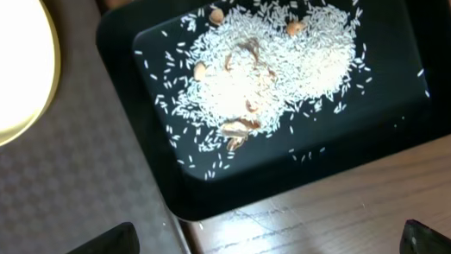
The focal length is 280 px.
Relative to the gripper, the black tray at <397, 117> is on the right.
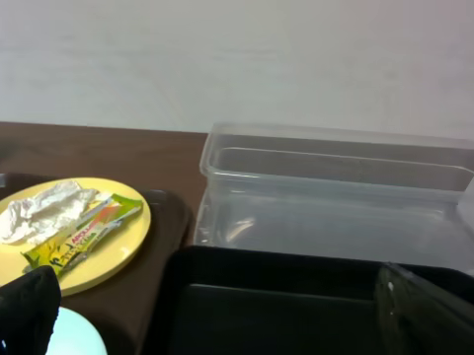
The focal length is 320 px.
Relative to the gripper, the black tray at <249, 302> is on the right.
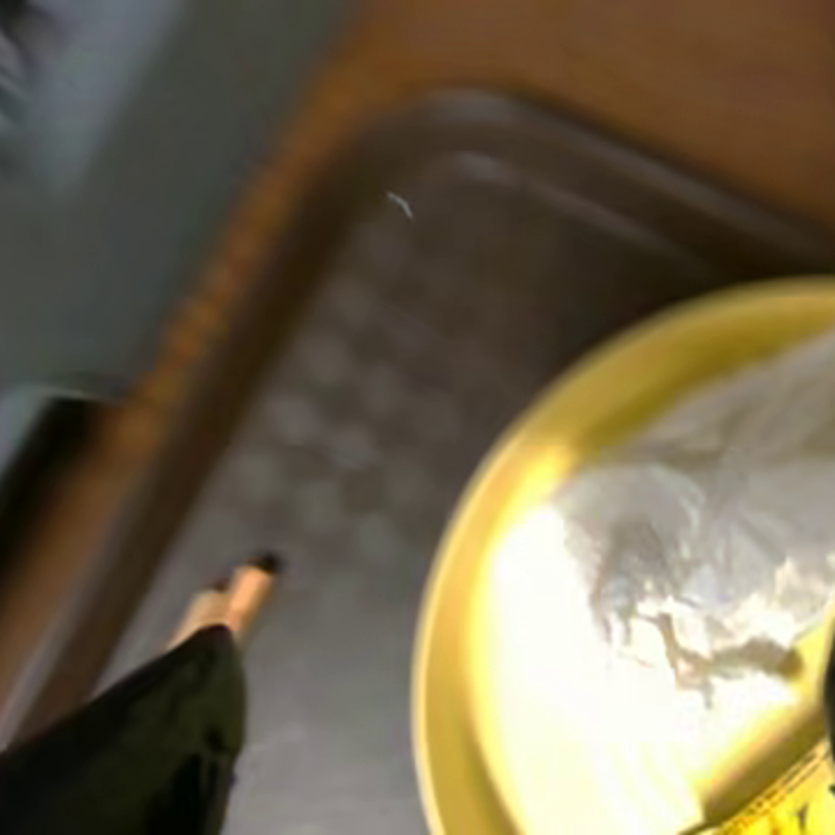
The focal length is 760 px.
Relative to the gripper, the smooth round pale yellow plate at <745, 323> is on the right.
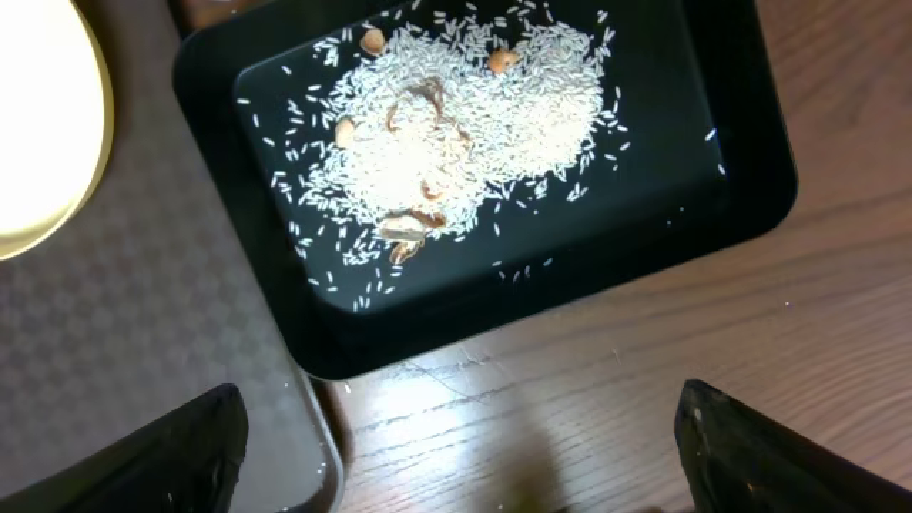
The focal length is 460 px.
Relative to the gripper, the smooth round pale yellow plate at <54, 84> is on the left.
